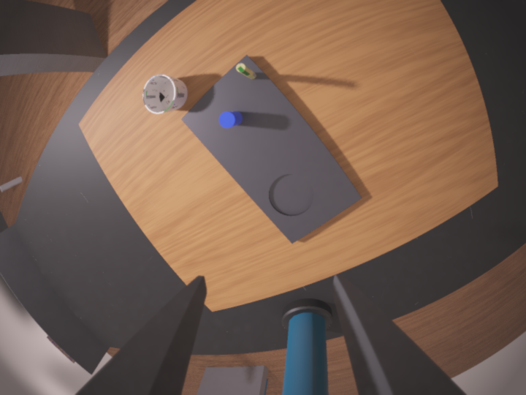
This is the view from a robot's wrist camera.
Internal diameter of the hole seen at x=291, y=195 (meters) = 0.054
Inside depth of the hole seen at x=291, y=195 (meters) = 0.003
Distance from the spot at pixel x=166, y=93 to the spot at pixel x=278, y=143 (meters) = 0.156
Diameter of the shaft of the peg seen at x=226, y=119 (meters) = 0.016
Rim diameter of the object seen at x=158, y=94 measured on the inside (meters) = 0.043
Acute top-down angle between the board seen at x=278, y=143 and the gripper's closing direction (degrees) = 50
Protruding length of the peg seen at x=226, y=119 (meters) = 0.032
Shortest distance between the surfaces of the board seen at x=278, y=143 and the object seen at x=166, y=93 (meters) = 0.013
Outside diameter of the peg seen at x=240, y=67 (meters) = 0.008
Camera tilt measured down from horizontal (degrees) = 66
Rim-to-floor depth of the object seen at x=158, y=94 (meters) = 0.031
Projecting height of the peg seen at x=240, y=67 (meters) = 0.055
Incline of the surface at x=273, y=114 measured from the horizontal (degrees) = 0
